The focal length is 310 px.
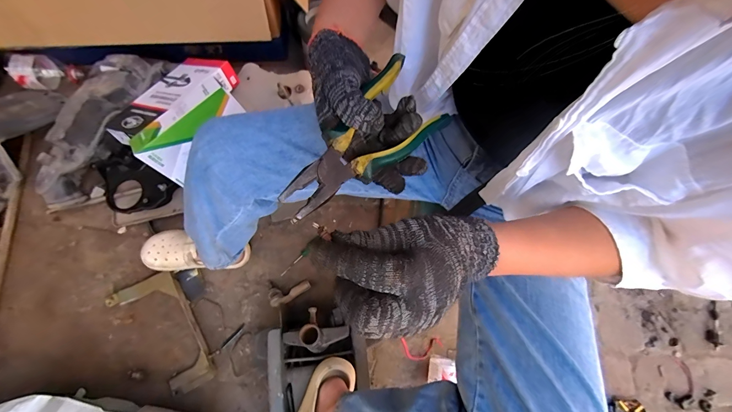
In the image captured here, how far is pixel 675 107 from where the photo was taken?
187 mm

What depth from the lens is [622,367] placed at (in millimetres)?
845

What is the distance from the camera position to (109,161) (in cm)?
86.3

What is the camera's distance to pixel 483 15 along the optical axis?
23.5cm

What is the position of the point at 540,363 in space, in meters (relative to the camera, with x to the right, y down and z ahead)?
(0.205, 0.185, 0.365)

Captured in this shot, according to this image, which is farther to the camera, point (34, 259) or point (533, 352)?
point (34, 259)

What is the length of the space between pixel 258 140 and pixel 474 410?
0.47 metres

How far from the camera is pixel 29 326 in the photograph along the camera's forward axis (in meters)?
0.81

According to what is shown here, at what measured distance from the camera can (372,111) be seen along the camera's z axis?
0.883 ft

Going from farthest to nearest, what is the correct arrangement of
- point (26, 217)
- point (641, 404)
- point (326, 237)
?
point (26, 217) → point (641, 404) → point (326, 237)

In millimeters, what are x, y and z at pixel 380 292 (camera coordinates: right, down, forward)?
(10, 58, 209)

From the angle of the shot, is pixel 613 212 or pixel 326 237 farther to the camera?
pixel 613 212

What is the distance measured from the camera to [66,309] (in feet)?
2.71

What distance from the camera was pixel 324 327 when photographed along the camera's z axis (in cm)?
69.7

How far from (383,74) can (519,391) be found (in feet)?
1.26

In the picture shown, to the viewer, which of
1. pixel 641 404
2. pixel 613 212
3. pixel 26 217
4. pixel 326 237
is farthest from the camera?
pixel 26 217

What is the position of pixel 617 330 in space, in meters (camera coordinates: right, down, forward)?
(0.702, 0.347, 0.868)

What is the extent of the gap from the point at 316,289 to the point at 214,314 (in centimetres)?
27.6

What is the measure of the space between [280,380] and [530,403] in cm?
51.1

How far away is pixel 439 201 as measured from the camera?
53.2cm

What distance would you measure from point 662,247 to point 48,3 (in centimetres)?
124.2

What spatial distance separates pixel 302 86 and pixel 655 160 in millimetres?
830
